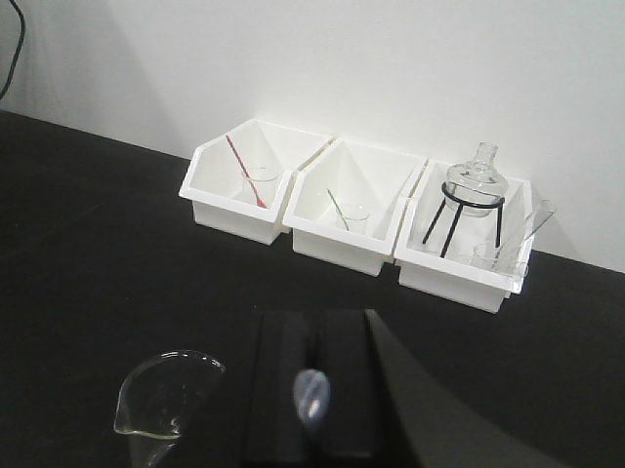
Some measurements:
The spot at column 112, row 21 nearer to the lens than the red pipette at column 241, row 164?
no
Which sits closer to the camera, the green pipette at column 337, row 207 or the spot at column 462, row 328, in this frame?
the spot at column 462, row 328
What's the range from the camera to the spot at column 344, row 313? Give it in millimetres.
117 mm
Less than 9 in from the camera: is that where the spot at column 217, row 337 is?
no
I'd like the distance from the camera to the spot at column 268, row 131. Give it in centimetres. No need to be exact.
84 cm
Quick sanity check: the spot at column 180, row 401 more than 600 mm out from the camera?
no
